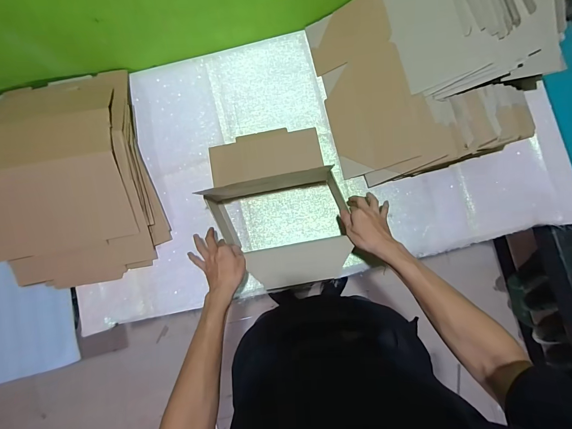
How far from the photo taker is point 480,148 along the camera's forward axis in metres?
0.651

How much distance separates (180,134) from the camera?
0.791 m

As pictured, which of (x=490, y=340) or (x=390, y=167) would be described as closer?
(x=490, y=340)

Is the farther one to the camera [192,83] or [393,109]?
[192,83]

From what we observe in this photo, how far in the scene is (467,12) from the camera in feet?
2.044

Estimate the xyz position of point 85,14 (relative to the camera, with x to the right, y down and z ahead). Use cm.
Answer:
(-40.2, -40.0, 61.9)

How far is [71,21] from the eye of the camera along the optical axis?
0.636 meters

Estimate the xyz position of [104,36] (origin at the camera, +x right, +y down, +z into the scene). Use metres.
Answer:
(-0.401, -0.394, 0.685)

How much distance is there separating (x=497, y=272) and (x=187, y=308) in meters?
1.436

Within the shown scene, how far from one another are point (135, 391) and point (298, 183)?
1.583 metres

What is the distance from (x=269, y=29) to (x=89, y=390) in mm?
1858

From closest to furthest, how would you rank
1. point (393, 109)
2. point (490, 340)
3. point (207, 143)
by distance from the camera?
point (490, 340) → point (393, 109) → point (207, 143)

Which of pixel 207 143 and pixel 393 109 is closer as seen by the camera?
pixel 393 109

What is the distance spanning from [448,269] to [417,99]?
3.678 feet

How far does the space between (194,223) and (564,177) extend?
872mm

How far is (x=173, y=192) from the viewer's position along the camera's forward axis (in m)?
0.775

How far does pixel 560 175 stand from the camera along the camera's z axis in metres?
0.711

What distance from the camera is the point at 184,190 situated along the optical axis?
77.2 cm

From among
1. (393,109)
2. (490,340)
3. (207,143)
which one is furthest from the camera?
(207,143)

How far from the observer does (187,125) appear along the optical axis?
2.605 feet

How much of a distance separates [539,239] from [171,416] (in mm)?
1002

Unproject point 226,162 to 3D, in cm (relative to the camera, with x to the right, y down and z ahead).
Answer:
(-13.9, -12.1, 71.9)

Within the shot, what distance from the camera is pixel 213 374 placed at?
1.535ft
